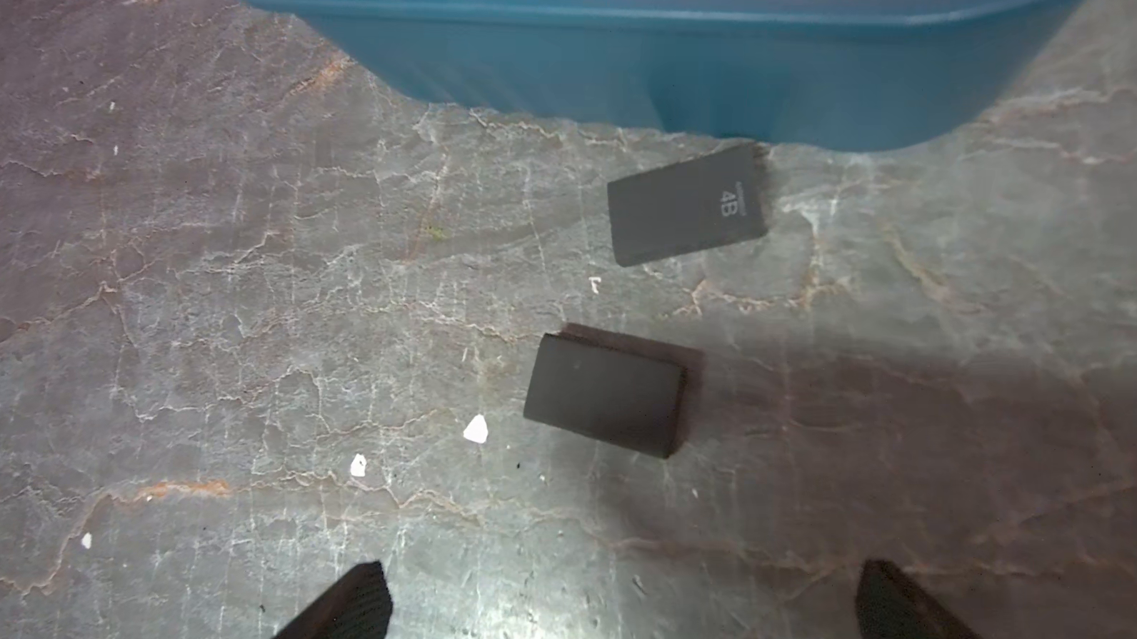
### What's the minimum gripper opening that fits around the dark eraser at (684, 209)? (in inches)
1.0 inches

### Give me the longest visible dimension of the dark eraser at (684, 209). (in inches)
1.7 inches

### What's the range from the camera to the dark eraser at (684, 209)? (in inches)
5.6 inches

